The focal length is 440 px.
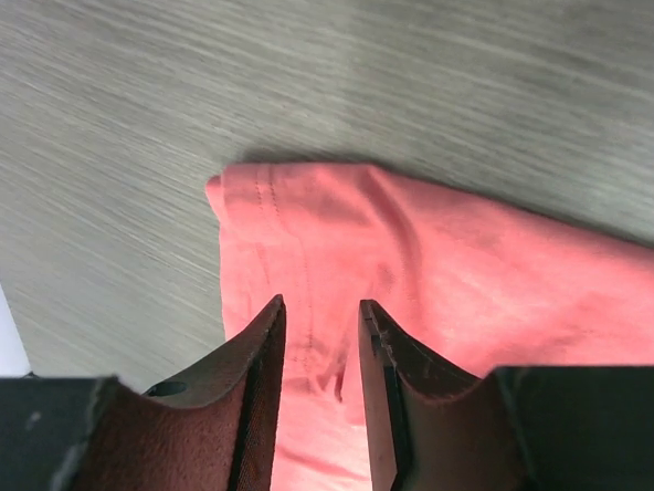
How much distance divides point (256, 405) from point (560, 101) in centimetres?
12.7

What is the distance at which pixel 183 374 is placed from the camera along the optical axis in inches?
3.32

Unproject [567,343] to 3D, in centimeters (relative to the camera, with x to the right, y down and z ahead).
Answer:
(9.2, 3.8, 16.3)

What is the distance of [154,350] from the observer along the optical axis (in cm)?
32.5

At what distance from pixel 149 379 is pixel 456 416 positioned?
36.0 cm

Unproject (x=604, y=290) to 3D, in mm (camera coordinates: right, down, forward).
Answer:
(97, 16, 149)

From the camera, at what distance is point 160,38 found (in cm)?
18.7

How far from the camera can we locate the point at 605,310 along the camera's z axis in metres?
0.151

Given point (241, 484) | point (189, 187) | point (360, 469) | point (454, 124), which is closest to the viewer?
point (241, 484)

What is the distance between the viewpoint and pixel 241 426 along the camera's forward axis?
66mm

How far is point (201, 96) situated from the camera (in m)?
0.193

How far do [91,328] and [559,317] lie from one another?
1.117 ft

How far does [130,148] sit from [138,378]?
216 millimetres

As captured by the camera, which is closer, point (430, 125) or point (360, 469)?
point (430, 125)

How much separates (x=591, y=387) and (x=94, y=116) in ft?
0.834

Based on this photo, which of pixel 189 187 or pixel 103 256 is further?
pixel 103 256

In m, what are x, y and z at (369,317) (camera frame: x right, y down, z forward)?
(0.012, 0.020, 0.120)

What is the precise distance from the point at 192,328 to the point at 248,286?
7.7cm

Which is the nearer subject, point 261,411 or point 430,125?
point 261,411

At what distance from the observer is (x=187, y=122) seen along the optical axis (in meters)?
0.204

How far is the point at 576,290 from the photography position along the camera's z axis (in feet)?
0.504

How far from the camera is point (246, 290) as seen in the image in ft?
0.785

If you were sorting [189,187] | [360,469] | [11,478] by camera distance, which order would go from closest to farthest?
1. [11,478]
2. [189,187]
3. [360,469]
